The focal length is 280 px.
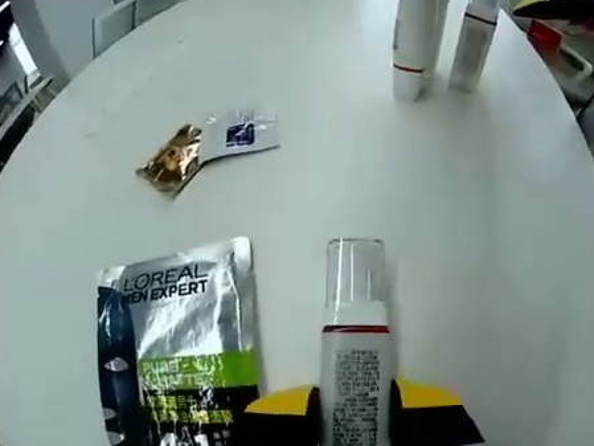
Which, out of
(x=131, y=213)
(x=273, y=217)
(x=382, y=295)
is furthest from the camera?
(x=131, y=213)

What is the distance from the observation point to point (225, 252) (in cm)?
16.2

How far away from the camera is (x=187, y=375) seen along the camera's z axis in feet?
0.409

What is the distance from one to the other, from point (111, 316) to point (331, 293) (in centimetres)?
14.7

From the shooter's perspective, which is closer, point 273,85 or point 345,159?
point 345,159

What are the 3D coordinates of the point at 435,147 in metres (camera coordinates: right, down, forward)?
(0.099, -0.058, 0.182)

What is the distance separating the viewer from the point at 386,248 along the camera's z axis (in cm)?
14.8

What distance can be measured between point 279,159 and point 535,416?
0.232 metres

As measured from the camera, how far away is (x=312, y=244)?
15.6 centimetres

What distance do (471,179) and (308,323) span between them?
0.470ft

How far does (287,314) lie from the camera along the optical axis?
13.8 centimetres

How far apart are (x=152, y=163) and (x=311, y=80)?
0.163 m

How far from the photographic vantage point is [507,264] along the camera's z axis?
13.0cm

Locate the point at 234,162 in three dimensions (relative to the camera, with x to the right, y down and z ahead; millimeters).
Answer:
(-46, -45, 200)

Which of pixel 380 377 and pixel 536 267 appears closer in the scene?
pixel 380 377

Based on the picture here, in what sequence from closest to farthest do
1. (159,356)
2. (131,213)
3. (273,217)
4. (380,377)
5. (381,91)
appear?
1. (380,377)
2. (159,356)
3. (273,217)
4. (131,213)
5. (381,91)

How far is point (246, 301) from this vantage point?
0.473 ft

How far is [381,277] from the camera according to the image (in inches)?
4.57

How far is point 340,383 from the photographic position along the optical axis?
0.297 feet

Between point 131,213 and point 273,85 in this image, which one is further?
point 273,85

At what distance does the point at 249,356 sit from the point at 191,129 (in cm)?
19.8

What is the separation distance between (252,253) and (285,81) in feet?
0.597

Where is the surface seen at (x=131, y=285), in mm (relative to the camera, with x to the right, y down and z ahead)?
(-111, 37, 158)
